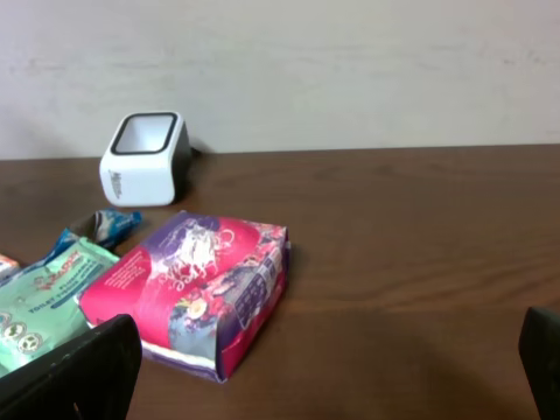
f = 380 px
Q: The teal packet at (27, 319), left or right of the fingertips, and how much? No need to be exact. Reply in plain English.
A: Should be 219mm to the left.
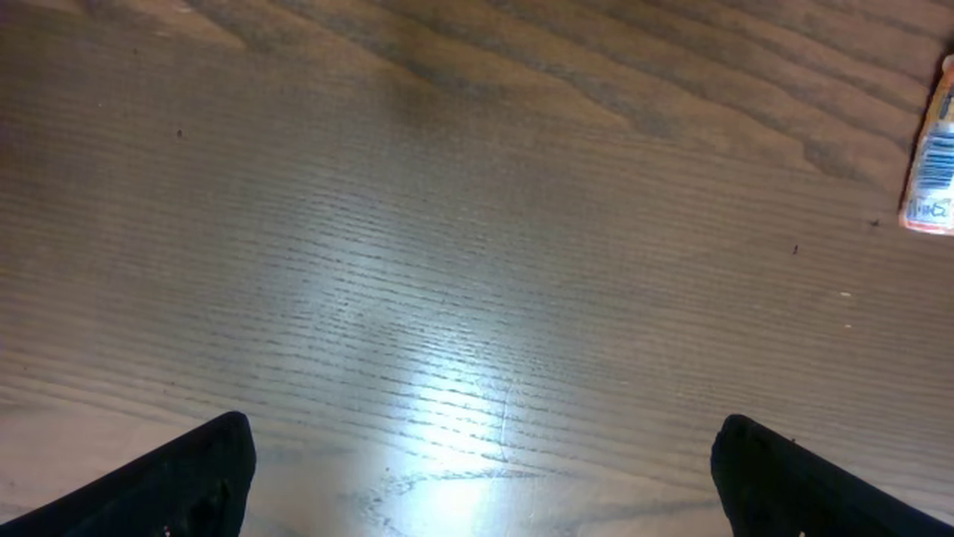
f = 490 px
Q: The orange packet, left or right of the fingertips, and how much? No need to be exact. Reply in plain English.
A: Should be 217mm to the right.
